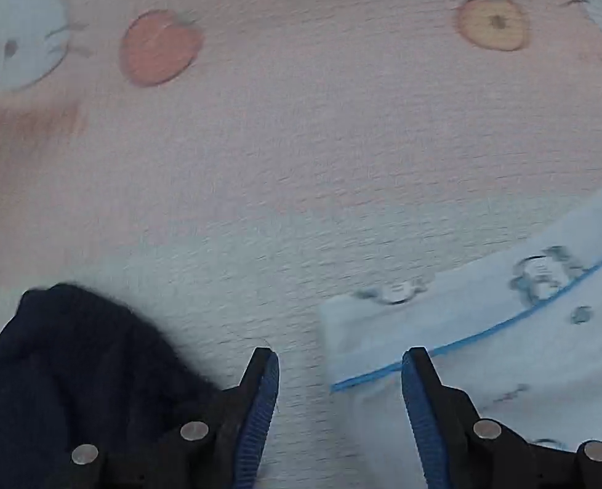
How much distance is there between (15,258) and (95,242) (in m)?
0.082

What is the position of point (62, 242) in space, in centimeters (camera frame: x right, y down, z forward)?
(-15.2, -0.2, 20.9)

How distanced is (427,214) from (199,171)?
0.128 m

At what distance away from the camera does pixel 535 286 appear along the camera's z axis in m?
0.149

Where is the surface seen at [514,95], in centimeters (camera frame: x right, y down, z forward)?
(13.6, -9.9, 20.8)

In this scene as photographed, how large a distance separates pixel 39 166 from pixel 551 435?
1.191 ft

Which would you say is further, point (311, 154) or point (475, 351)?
point (311, 154)

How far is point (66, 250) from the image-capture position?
205 mm

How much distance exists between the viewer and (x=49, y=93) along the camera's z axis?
244mm

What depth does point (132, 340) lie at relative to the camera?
161mm

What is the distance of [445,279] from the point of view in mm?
158

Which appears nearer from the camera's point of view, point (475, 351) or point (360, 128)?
point (475, 351)

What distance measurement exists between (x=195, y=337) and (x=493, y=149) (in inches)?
7.22

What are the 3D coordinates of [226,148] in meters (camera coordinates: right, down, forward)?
(-0.044, -0.056, 0.217)

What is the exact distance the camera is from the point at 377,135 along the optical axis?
20.4cm

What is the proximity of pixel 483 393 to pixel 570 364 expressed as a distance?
4.4 cm

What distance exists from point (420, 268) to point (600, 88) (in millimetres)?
219

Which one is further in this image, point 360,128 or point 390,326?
point 360,128

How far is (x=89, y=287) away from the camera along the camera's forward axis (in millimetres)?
189

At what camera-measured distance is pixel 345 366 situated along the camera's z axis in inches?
5.85

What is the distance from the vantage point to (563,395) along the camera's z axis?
123 mm
